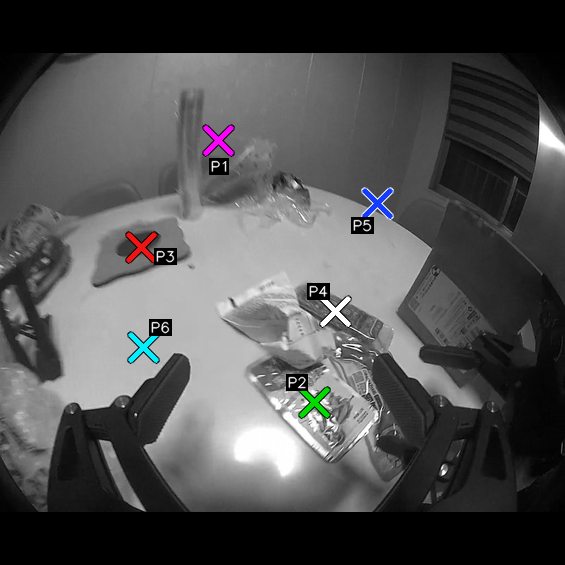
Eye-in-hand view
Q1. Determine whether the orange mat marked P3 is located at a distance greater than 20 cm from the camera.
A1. Yes.

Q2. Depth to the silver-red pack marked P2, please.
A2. About 17.1 cm.

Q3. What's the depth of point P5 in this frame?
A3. About 157.1 cm.

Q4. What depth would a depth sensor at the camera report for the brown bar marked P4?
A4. About 25.0 cm.

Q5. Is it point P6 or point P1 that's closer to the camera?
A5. Point P6.

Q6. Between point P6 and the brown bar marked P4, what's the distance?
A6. About 22.3 cm.

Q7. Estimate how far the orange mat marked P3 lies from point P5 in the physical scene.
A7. About 176.1 cm.

